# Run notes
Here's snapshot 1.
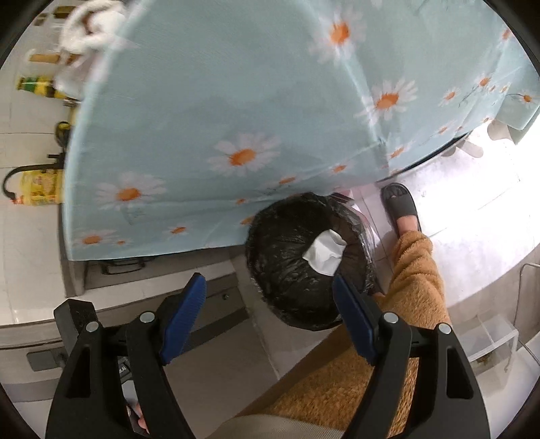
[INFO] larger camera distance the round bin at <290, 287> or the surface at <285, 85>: the round bin at <290, 287>
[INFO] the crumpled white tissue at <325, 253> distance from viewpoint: 422 mm
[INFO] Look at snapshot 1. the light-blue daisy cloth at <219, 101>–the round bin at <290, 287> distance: 414 mm
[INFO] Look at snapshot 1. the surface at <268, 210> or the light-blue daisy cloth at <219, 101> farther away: the surface at <268, 210>
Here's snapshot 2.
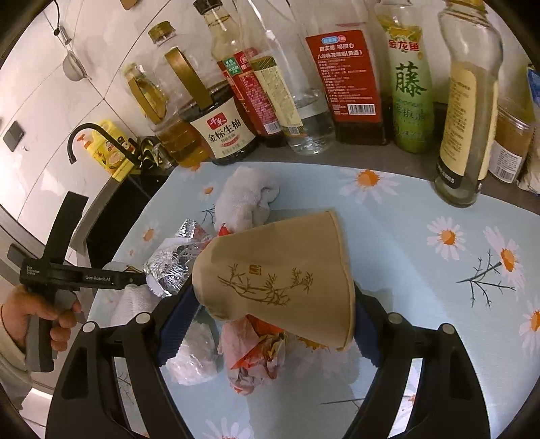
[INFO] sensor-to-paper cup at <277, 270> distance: 96 mm
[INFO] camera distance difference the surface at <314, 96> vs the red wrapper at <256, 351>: 78 mm
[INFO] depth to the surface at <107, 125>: 538 mm
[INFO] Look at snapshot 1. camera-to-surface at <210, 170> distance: 160 mm
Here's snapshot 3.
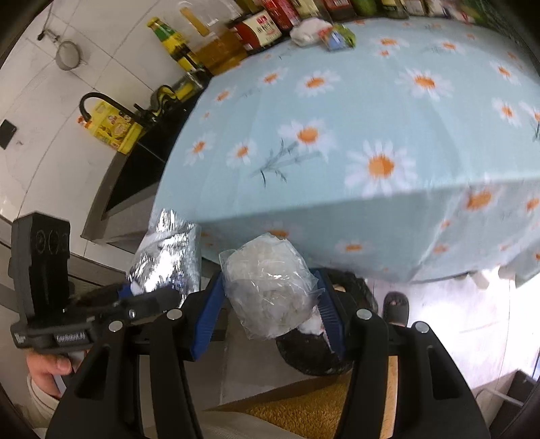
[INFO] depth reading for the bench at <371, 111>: 152 mm
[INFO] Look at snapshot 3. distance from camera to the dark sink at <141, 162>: 641 mm
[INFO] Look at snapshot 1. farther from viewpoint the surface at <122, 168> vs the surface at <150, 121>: the surface at <122, 168>
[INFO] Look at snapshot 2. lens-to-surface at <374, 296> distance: 135 mm
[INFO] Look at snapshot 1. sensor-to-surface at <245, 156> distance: 159 mm
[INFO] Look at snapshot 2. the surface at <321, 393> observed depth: 108 mm
